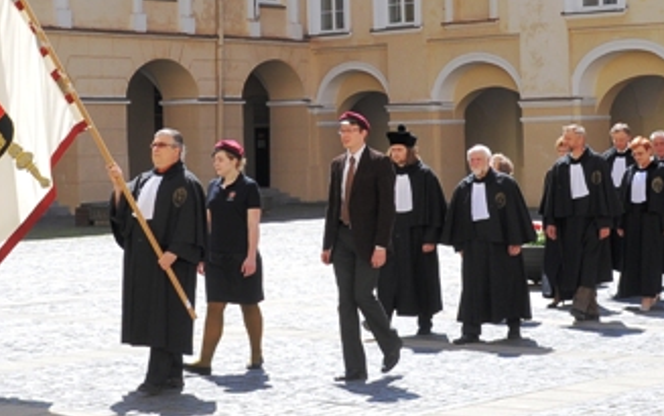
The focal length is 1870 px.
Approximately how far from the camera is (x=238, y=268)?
1389 centimetres

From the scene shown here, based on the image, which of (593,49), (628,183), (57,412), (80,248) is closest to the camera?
(57,412)

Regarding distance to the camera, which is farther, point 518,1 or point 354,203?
point 518,1

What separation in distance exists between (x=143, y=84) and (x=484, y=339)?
3016 centimetres

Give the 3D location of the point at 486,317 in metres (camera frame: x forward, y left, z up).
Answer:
(15.58, -1.29, -0.92)

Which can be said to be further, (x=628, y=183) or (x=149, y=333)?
(x=628, y=183)

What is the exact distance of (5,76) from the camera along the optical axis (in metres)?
12.8

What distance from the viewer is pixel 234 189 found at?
13.7 metres

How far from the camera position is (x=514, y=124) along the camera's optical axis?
4321 centimetres

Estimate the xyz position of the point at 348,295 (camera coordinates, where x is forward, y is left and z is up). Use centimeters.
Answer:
(1340, -12, -63)

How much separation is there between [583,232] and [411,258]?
2027 mm

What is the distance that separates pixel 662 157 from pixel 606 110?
19.1 metres

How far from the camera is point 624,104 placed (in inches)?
1609

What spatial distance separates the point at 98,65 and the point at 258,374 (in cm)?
2548

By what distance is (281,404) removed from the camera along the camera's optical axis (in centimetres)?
1190

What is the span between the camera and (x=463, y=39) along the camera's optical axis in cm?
3969

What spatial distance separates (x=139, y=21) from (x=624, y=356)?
2598cm

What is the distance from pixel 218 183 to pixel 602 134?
83.7 ft

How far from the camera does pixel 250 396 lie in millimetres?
12321

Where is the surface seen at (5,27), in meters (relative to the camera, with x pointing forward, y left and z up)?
(12.87, 2.23, 1.23)

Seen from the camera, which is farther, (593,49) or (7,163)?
(593,49)

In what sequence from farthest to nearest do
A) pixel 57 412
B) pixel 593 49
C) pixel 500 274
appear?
pixel 593 49
pixel 500 274
pixel 57 412

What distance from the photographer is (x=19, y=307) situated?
19111mm
